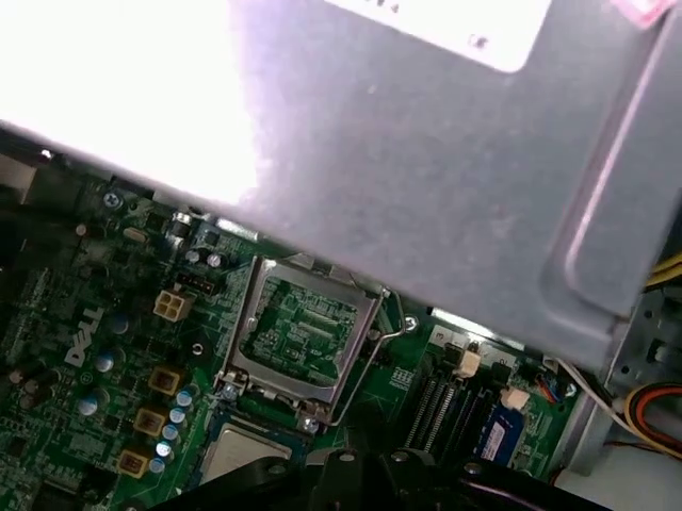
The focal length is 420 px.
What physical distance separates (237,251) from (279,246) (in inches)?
0.70

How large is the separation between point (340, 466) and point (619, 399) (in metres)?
0.13

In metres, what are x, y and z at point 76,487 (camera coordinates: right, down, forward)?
(-0.112, 0.096, 0.176)

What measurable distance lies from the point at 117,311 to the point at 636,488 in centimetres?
24.3

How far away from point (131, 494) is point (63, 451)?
34mm

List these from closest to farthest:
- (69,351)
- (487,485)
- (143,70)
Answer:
(143,70) < (487,485) < (69,351)

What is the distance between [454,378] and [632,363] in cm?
8.6

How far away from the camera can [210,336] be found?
176 millimetres

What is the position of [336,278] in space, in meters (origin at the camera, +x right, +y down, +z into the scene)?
(-0.002, 0.006, 0.149)

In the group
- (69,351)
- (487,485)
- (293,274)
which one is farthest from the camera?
(69,351)

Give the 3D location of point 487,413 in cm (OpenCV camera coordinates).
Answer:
(5.8, 6.1, 16.6)

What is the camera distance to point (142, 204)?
6.89 inches

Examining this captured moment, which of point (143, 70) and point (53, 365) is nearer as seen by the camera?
point (143, 70)

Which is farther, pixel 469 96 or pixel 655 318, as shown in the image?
pixel 655 318

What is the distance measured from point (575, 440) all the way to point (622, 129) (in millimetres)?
193

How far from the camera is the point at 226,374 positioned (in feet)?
0.56

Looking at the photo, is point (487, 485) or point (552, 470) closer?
point (487, 485)

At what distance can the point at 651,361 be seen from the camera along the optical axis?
0.18 m

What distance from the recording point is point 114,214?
0.575 feet

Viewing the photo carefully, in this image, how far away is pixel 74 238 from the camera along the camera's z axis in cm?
17.1

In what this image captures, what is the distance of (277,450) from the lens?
170 mm

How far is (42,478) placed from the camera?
0.18 m

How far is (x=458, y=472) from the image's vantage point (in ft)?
0.32
